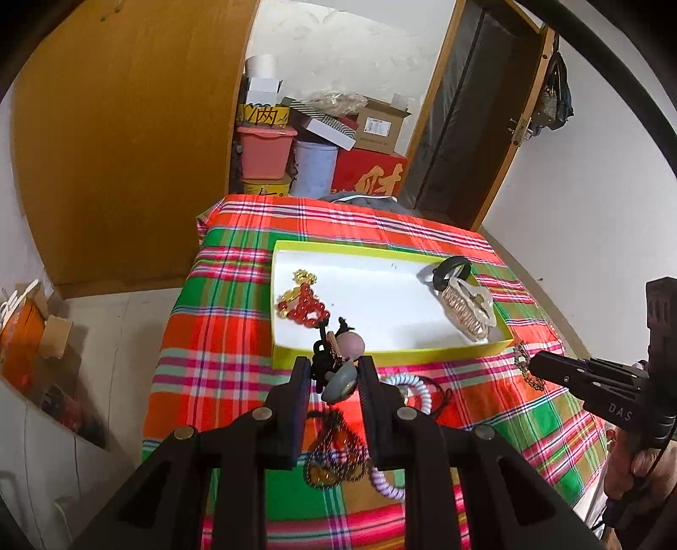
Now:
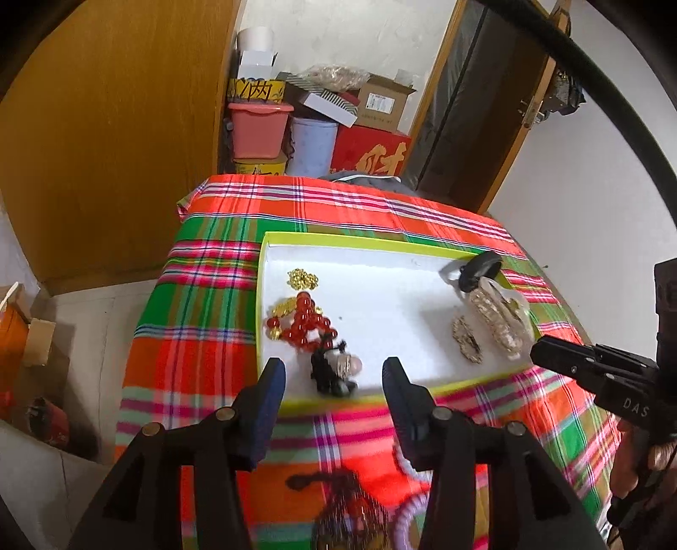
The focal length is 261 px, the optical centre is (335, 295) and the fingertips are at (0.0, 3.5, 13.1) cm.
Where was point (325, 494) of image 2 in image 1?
[316, 429]
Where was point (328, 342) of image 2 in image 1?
[322, 319]
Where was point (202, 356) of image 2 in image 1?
[228, 327]
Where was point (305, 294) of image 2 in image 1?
[306, 284]
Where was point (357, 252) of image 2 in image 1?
[348, 258]
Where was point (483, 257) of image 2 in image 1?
[452, 261]
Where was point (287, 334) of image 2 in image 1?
[293, 313]
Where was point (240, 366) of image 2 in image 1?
[257, 335]
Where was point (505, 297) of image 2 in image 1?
[472, 293]
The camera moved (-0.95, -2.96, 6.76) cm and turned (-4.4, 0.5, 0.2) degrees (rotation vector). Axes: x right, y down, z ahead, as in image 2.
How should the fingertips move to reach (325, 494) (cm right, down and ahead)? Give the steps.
Match in image 1: (316, 429)
Lens distortion: too large to triangulate
Depth ≈ 12.2 cm
Right of the camera ≈ -0.6 cm
Down from the camera ≈ 11.9 cm
Offset = (right, down, depth) − fingertips = (-0.6, 11.9, 12.2) − (0.0, 3.5, 13.1) = (-0.6, 8.4, -0.9) cm
Between the fingers? no
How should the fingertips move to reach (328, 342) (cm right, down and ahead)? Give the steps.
Match in image 1: (322, 319)
Lens distortion: small
With the camera's turn undone = (322, 319) rotated by (4.4, -0.5, -0.2) degrees = (320, 299)
Shift in y = 299 − 342 = -43 px
Pixels from centre = 299 − 295 = 4 px
Depth = (focal length × move down − pixels from centre × move ahead) ÷ shift = (261 × (-2.96) − 4 × 6.76) ÷ (-43) = (-772.56 − 27.04) ÷ (-43) = -799.6 ÷ (-43) = 18.6 cm
Right of the camera = (x − centre x) × depth ÷ focal length = (328 − 335) × 18.6 ÷ 261 = -0.5 cm
Down from the camera = (y − centre y) × depth ÷ focal length = (342 − 295) × 18.6 ÷ 261 = 3.3 cm
Offset = (right, down, depth) − fingertips = (-0.5, 3.3, 18.6) − (0.0, 3.5, 13.1) = (-0.5, -0.2, 5.5) cm
Between the fingers? no
